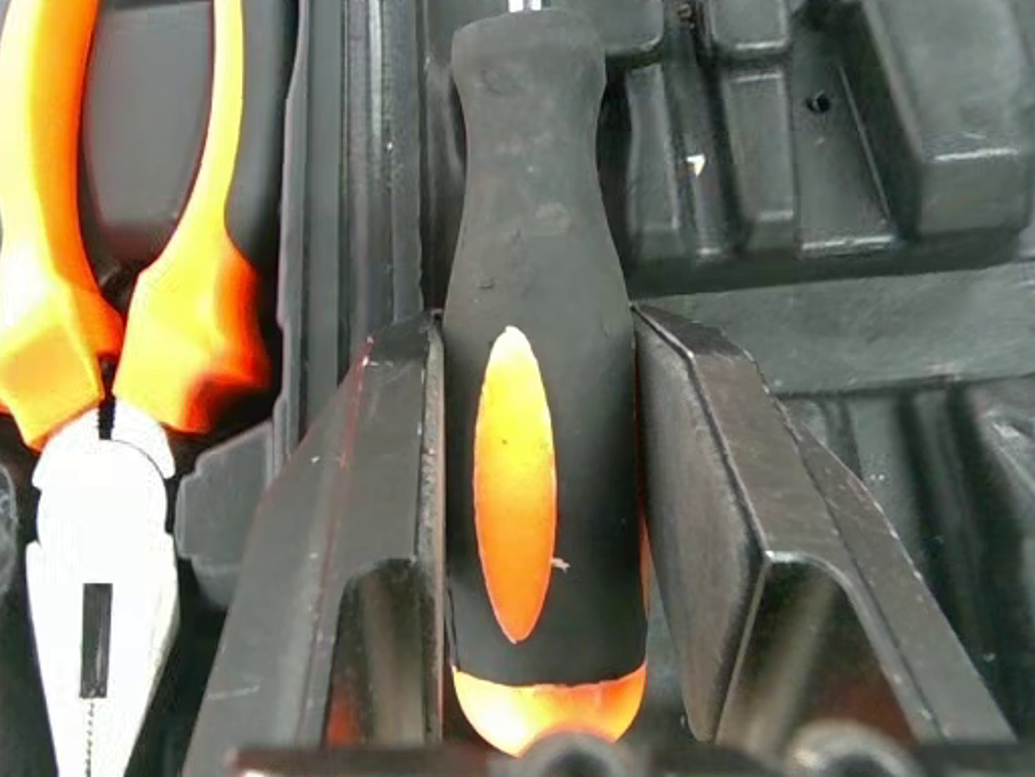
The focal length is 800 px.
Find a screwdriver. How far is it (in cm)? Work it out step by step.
Pixel: (543, 499)
Opposite edges: (450, 282), (622, 276)
Apparent size = sqrt((622 - 450)^2 + (282 - 276)^2) = 172 px
Real size ≈ 1.8 cm
Distance from the camera = focal length * real size / apparent size = 800 * 1.8 / 172 = 8.4 cm
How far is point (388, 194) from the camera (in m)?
0.11
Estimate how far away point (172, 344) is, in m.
0.11
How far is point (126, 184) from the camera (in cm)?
12.6
